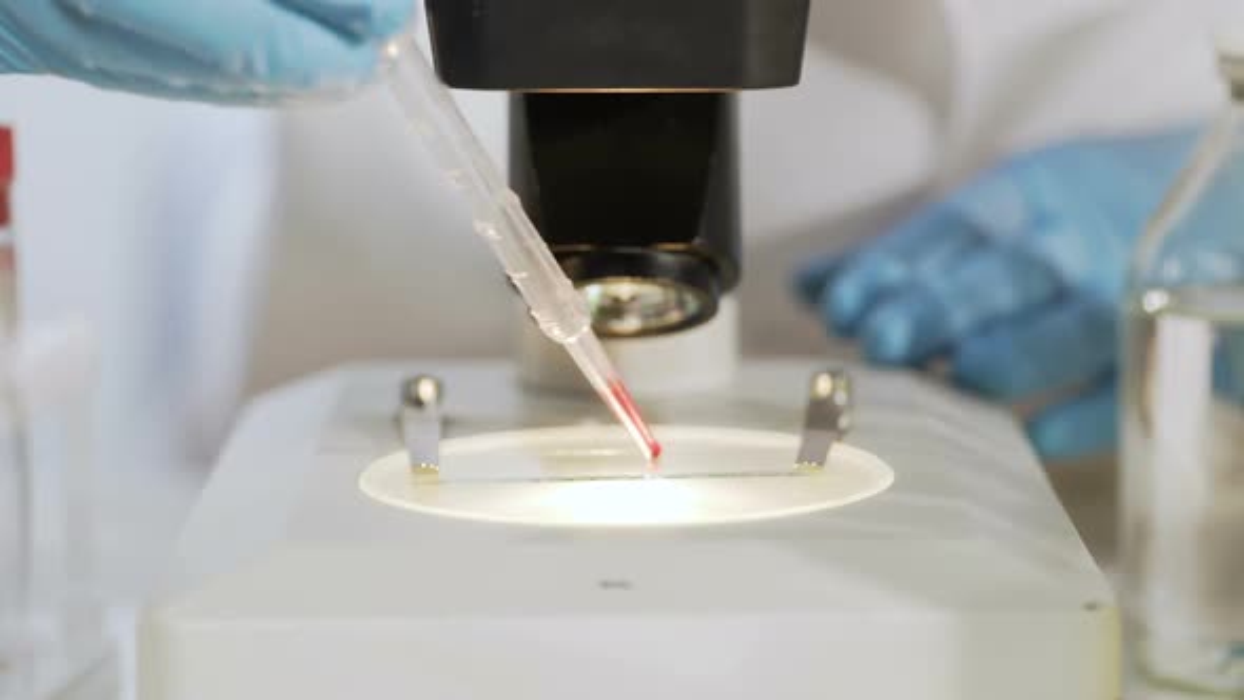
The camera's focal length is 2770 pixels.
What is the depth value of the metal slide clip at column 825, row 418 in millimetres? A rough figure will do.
542 mm
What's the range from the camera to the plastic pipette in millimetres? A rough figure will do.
495 mm
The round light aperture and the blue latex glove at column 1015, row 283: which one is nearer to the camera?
the round light aperture
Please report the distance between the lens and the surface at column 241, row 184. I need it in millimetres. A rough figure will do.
722 mm
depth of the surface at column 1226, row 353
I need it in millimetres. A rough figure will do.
608 mm
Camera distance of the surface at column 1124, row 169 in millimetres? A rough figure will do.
667 mm
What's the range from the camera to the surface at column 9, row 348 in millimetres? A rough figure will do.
584 mm
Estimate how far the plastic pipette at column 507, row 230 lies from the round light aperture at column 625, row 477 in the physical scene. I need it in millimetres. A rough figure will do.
49 mm
